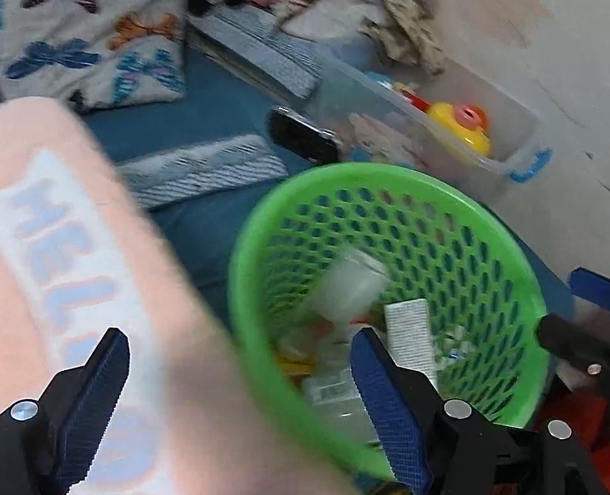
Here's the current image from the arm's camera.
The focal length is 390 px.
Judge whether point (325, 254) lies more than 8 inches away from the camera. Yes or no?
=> yes
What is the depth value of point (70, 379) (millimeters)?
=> 75 millimeters
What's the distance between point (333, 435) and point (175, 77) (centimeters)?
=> 98.0 centimeters
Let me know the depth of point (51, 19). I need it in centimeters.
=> 70.5 centimeters
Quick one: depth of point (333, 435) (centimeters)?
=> 20.3 centimeters
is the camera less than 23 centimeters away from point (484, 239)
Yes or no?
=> no
